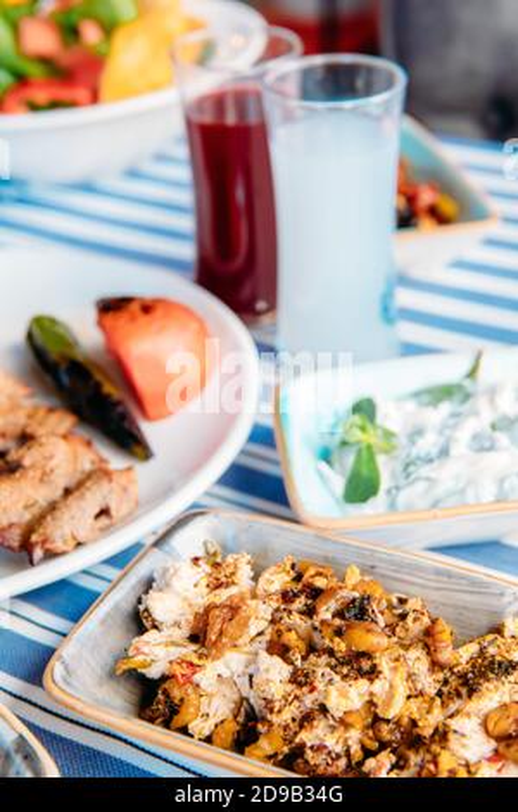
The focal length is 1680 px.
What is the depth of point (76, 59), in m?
0.98
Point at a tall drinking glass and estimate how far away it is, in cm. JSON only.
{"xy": [337, 201], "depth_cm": 74.0}
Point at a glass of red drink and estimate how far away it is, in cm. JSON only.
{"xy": [233, 161], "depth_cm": 80.4}
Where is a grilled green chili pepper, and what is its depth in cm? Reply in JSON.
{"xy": [85, 384], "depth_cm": 74.9}
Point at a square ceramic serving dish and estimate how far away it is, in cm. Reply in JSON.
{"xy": [453, 185], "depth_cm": 87.0}
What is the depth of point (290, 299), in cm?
76.5
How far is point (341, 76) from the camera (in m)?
0.77
